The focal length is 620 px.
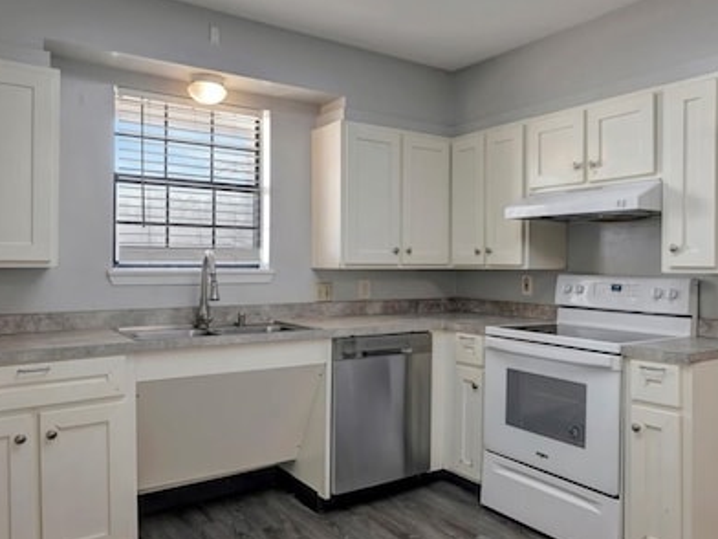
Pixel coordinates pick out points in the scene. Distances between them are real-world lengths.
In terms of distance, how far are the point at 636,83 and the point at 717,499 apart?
80.3 inches

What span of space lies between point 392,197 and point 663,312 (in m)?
1.67

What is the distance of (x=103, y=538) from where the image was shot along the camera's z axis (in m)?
2.61

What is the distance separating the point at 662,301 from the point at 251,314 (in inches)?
86.2

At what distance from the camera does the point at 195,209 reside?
355cm

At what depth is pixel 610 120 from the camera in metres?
3.03

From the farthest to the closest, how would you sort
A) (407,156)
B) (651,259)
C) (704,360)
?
(407,156) > (651,259) > (704,360)

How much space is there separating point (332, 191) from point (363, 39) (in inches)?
36.7

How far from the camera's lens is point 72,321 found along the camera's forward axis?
3.09m

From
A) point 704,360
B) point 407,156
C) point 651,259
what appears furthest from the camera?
point 407,156

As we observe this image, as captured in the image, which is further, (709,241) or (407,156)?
(407,156)

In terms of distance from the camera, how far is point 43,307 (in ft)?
9.91

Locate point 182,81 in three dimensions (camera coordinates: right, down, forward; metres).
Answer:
(-0.96, -1.03, 3.45)

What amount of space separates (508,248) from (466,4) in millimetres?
1371

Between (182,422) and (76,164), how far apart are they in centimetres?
137

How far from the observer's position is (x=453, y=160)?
13.3 ft

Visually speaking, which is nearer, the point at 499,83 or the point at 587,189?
the point at 587,189

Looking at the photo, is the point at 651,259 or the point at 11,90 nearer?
the point at 11,90

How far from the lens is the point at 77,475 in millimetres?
2548

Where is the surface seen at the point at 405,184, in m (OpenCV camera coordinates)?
(0.30, -0.54, 3.87)

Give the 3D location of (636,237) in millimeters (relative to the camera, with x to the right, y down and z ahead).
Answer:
(1482, -172, 3218)

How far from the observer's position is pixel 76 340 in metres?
2.71

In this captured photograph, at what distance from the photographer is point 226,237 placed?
143 inches
